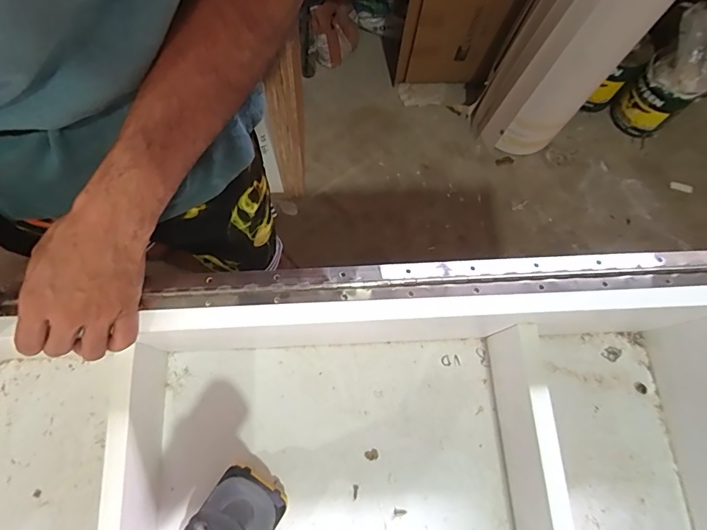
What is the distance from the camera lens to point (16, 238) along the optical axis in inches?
18.37

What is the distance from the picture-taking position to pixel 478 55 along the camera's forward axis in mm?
1204

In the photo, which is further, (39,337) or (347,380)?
(347,380)

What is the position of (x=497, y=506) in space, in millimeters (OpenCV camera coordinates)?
(165, 278, 515)

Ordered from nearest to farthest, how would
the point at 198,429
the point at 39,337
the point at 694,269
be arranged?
1. the point at 39,337
2. the point at 694,269
3. the point at 198,429

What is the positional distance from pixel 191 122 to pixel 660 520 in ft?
2.13

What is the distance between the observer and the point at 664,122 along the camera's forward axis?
1271mm

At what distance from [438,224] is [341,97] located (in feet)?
1.65

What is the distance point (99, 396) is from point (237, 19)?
0.46 metres

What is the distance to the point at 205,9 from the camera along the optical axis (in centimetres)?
27.6

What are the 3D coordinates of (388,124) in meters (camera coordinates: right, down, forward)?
(0.102, -0.423, 1.334)

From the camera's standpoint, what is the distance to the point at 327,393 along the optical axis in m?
0.54

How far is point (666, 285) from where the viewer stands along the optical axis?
441 mm

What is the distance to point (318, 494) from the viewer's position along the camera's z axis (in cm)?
50.7

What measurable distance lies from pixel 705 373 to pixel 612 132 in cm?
100.0

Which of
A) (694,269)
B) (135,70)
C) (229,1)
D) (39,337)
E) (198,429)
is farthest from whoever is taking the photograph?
(198,429)

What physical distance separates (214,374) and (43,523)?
0.24m

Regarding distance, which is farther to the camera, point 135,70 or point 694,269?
point 694,269

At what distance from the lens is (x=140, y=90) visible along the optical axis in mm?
309

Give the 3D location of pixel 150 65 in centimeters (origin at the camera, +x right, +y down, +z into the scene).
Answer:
(-14.1, -13.9, 30.1)

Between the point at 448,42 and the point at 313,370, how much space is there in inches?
38.86

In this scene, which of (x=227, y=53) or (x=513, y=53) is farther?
(x=513, y=53)

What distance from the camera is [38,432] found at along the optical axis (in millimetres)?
499
